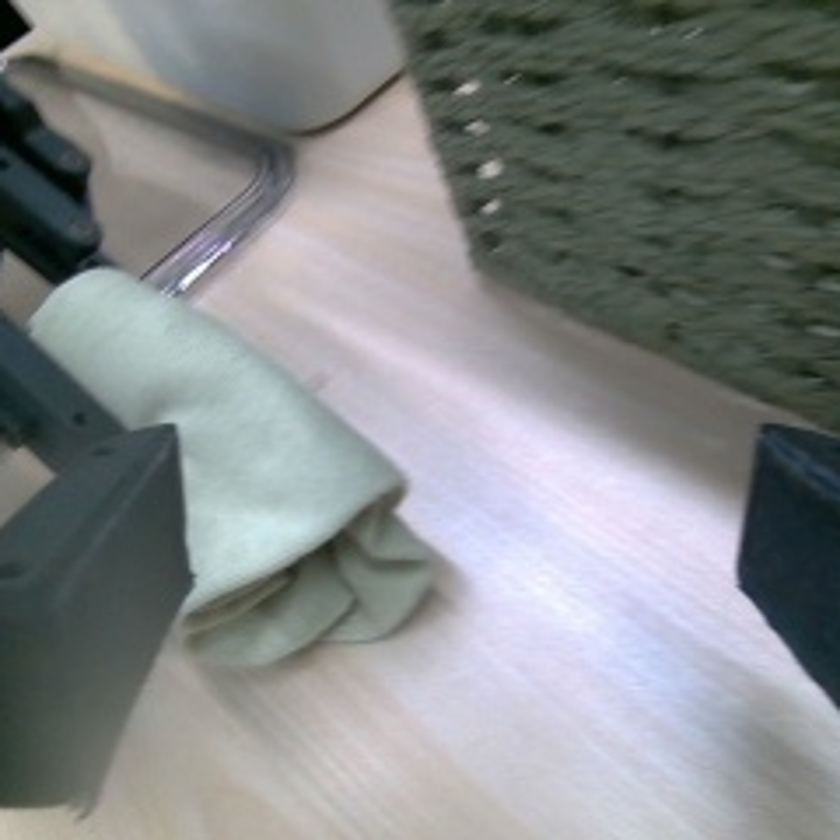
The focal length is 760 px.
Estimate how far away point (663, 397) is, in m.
0.16
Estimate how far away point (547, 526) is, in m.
0.15
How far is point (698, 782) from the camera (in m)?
0.12
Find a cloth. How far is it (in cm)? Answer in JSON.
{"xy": [253, 456], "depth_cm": 14.3}
